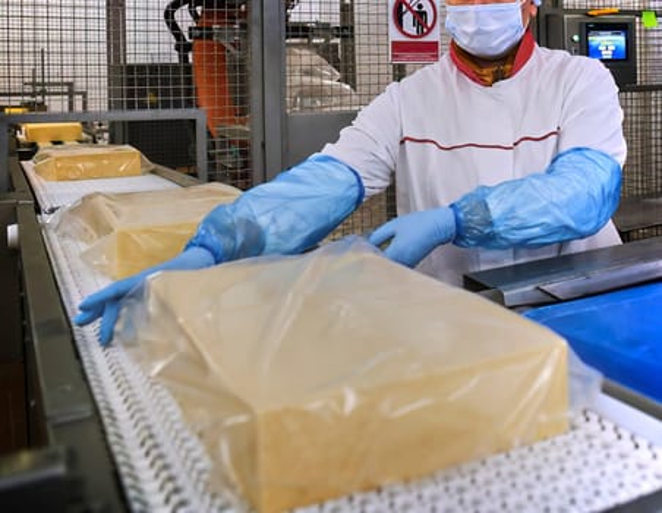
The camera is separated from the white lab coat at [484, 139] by 212 centimetres.
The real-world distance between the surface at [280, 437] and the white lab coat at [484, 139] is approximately 119 centimetres.
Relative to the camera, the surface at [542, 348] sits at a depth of 114 centimetres.
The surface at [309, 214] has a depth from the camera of 180 centimetres.
